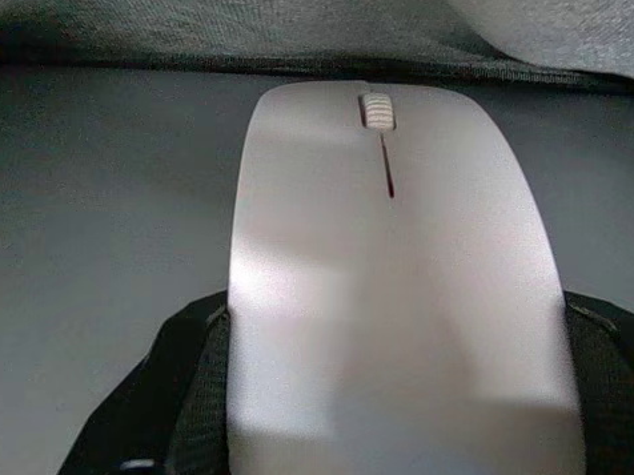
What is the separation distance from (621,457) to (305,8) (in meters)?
0.12

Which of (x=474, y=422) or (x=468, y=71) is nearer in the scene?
(x=474, y=422)

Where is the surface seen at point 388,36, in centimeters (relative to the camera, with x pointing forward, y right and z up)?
(14.3, 1.9, 5.5)

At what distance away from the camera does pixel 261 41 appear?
0.486ft

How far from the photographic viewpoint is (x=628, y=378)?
6.8cm

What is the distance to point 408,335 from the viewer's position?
0.09 m

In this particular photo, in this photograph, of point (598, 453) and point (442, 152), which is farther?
point (442, 152)

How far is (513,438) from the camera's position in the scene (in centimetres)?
7.7

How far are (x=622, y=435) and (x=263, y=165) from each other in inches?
3.11

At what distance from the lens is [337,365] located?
0.08 metres

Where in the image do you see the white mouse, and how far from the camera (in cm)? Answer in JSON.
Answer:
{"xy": [385, 188], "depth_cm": 10.4}

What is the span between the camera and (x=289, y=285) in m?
0.09

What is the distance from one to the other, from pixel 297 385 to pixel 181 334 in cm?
1.9

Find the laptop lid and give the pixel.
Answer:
(49, 268)

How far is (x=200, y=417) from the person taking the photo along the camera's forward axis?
0.07m

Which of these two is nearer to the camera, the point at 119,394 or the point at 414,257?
the point at 119,394

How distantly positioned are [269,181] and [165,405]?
52 millimetres

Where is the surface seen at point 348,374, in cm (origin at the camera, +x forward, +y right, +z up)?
(8.1, 0.5, -2.1)

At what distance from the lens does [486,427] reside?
0.08 meters
